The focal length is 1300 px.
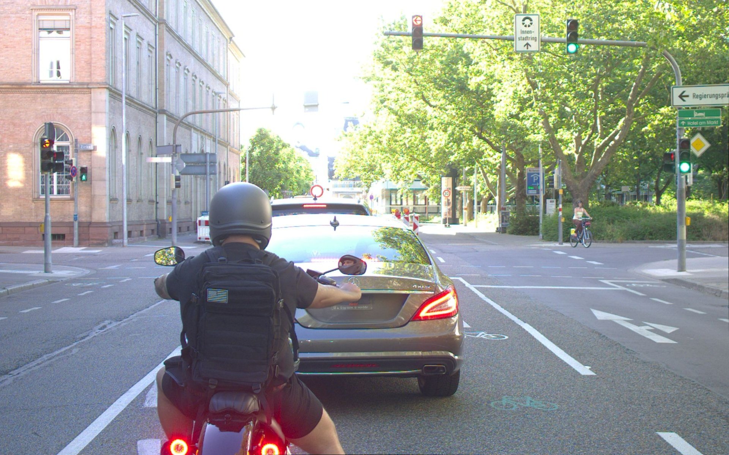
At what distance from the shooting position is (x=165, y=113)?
59641 millimetres

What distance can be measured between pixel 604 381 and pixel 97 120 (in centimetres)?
3915

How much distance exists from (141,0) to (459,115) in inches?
999

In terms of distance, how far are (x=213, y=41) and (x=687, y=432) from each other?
69.3m

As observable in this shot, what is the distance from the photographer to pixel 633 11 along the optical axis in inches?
1937

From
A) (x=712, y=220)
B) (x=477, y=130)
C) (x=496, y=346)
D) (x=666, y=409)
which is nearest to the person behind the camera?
(x=666, y=409)

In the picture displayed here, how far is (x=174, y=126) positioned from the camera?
60.7 meters

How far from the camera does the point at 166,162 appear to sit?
6002 centimetres

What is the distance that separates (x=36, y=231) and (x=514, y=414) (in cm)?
4091

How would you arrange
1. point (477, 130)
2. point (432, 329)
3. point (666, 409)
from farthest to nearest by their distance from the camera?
point (477, 130) → point (666, 409) → point (432, 329)

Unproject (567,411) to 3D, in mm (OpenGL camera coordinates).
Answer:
(1545, -1410, -9778)

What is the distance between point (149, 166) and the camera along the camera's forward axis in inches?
2226

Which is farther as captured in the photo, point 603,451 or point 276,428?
point 603,451

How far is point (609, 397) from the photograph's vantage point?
412 inches

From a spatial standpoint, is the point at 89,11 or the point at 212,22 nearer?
the point at 89,11

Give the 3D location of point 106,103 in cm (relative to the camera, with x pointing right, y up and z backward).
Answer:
(-947, 440, -4827)

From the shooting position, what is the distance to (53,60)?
160 feet

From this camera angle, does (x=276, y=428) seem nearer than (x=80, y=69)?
Yes

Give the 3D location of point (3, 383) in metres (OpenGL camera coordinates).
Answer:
(-3.18, -1.42, -11.57)

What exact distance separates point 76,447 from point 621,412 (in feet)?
13.2

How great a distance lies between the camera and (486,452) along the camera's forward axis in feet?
26.8

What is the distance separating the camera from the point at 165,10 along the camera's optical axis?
5978cm

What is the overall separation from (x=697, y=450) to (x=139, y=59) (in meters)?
47.7
